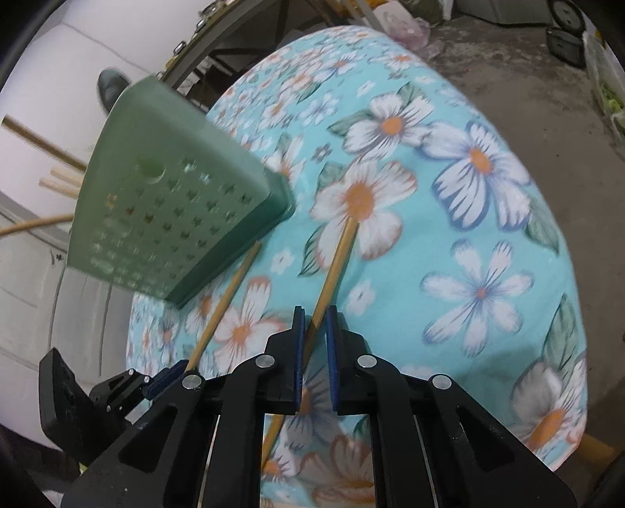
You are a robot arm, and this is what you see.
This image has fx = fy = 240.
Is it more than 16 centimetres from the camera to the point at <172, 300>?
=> Yes
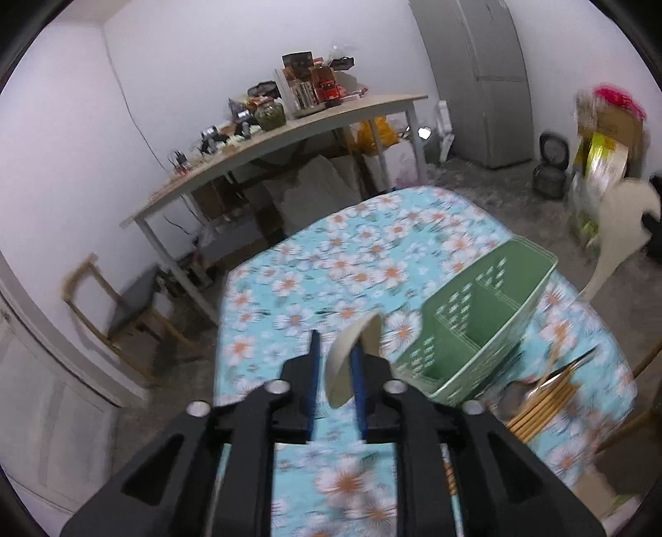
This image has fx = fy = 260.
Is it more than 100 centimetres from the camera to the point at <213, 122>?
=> Yes
